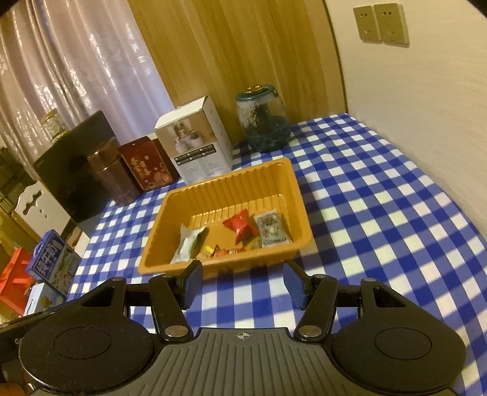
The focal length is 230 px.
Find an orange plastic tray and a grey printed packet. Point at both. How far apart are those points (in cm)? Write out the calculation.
Orange plastic tray: pixel (300, 210), depth ≈ 31.5 cm
Grey printed packet: pixel (272, 228), depth ≈ 36.3 cm
Offset in the image plane ≈ 4.3 cm
Depth offset = 36.3 − 31.5 = 4.8 cm
Distance = √(offset in the image plane² + depth offset²) = √(4.3² + 4.8²) = 6.4 cm
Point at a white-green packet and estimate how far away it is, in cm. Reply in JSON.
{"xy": [187, 243], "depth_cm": 40.4}
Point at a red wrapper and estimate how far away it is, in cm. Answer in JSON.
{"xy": [241, 226], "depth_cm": 37.6}
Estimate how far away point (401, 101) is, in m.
0.35
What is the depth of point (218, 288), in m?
0.34
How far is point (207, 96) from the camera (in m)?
0.54
